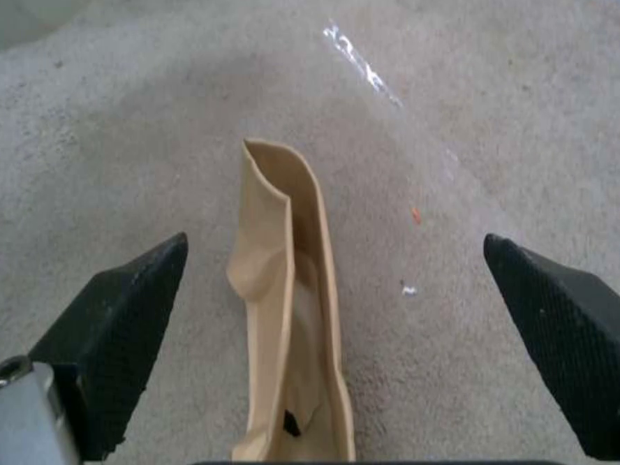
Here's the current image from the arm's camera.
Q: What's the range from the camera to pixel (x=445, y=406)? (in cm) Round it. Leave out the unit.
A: 23
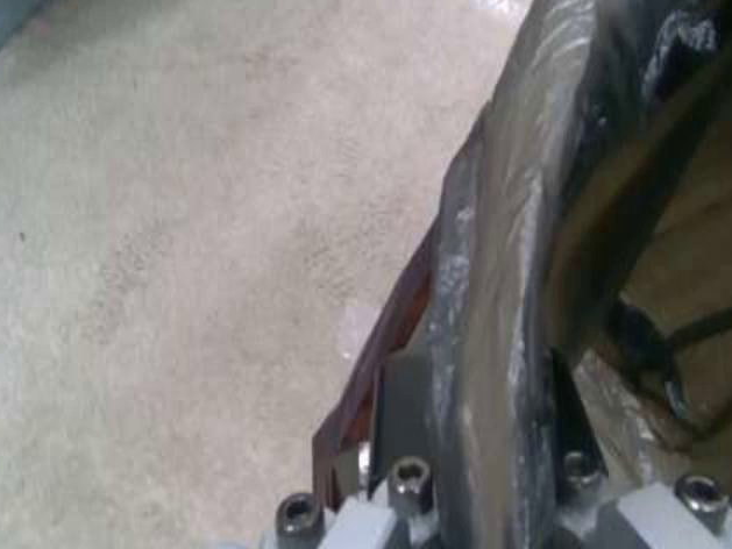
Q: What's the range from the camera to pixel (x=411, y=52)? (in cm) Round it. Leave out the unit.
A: 66
